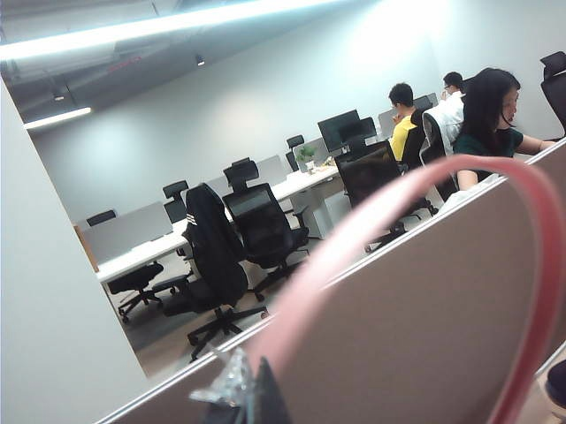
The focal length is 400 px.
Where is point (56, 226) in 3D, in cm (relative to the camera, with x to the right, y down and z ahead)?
(-105.6, 6.1, 182.0)

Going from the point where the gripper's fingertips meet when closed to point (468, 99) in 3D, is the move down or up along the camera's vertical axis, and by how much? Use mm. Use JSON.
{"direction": "up", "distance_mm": 535}

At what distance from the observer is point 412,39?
5140 mm

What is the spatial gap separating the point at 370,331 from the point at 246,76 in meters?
5.317

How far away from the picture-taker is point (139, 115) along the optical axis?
531.3 cm

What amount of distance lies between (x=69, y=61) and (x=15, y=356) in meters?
4.364

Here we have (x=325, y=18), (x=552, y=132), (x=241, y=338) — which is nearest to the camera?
(x=241, y=338)

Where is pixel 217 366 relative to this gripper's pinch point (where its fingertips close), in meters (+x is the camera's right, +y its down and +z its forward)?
(-0.062, 0.110, 0.294)

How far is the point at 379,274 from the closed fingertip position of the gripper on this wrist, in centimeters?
41.0

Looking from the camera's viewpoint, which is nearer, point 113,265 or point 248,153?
point 113,265

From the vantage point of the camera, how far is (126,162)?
17.485 feet

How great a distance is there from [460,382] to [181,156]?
17.165 ft

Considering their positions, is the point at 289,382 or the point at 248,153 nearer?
the point at 289,382

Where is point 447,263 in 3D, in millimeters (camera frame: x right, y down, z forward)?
(213, 69, 545)

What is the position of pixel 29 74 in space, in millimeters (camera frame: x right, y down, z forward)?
(-2993, -1591, 4618)

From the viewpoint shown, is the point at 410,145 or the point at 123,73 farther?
the point at 123,73

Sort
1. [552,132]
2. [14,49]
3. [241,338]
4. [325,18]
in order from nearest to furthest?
[241,338] → [14,49] → [552,132] → [325,18]

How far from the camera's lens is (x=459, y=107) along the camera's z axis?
6.401 ft

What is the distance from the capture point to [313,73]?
532.2 centimetres

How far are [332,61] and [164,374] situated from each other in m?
4.240

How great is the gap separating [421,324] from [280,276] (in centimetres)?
302.2

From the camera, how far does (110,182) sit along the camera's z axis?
5.308m

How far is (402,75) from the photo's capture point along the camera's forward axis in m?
5.208

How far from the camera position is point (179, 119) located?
211.72 inches

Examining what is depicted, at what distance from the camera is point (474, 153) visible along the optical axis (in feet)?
5.785

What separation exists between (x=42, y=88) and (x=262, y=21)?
2.891 meters

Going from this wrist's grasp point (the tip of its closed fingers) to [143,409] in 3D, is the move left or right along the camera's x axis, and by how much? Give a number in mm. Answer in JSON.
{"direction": "left", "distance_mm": 121}
